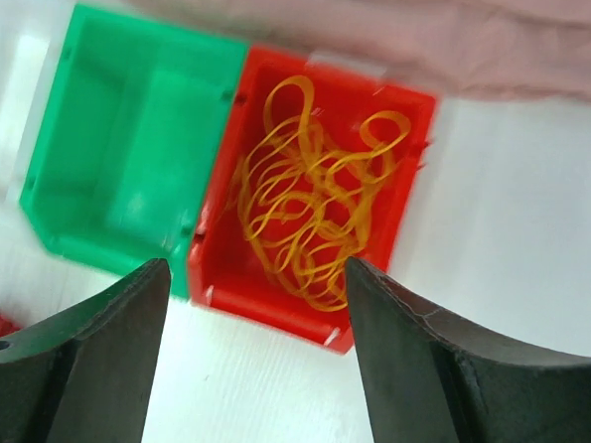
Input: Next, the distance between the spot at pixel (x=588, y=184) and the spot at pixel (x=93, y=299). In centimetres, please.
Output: 35.4 cm
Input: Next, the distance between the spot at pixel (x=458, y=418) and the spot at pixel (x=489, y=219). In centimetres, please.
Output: 29.5 cm
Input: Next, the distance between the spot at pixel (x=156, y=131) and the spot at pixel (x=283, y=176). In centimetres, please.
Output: 11.4 cm
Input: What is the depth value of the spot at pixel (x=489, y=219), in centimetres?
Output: 33.5 cm
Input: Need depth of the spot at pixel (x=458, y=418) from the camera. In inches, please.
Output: 2.7 in
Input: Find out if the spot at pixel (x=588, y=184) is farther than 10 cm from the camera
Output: yes
